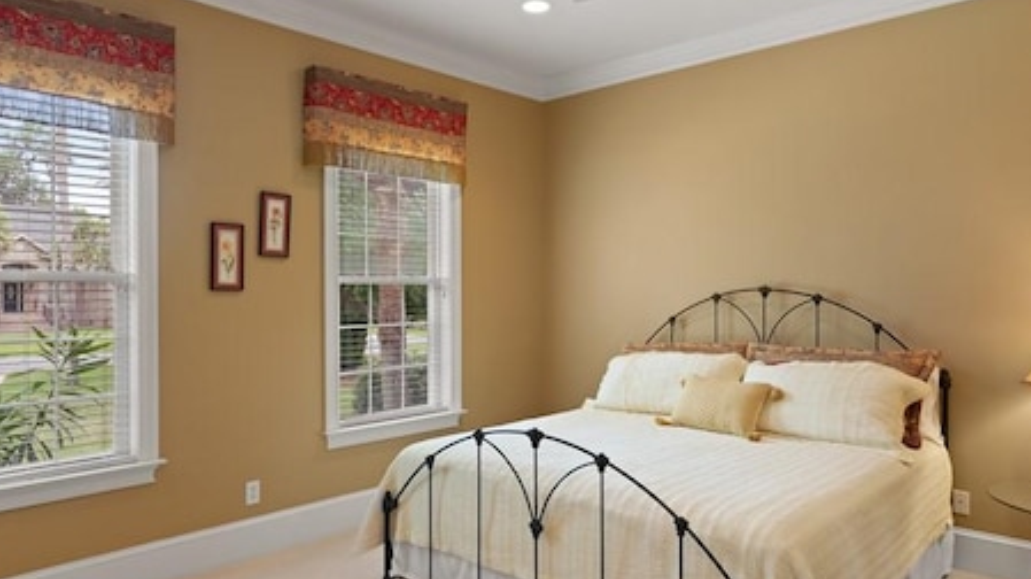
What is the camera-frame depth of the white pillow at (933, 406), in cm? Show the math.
Opposite edges: (936, 366), (933, 442)
Physical size across the view: about 36.9 cm
Size in the image = sqrt((936 - 933)^2 + (442 - 366)^2) = 76 px
Focal length: about 750 px
Distance from the camera = focal length * physical size / size in the image = 750 * 36.9 / 76 = 364.1 cm
